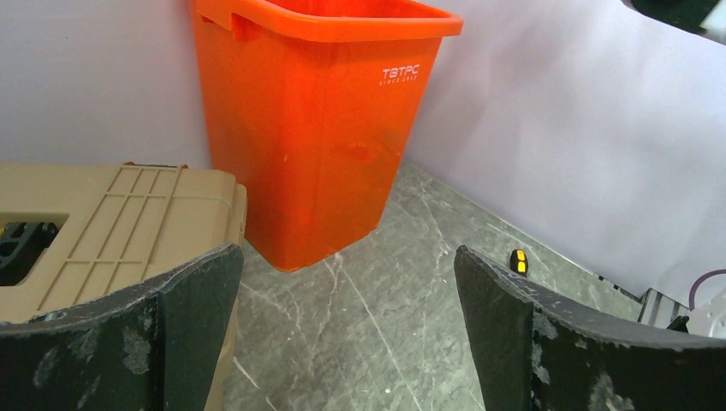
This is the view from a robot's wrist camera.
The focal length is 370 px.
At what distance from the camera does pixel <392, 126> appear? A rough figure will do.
21 inches
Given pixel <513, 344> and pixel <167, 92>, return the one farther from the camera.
pixel <167, 92>
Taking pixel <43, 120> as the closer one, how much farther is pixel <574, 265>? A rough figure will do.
10 inches
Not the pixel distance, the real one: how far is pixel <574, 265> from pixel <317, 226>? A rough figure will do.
21 inches
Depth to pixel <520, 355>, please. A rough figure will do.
3 inches
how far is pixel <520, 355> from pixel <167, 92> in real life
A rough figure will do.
24 inches
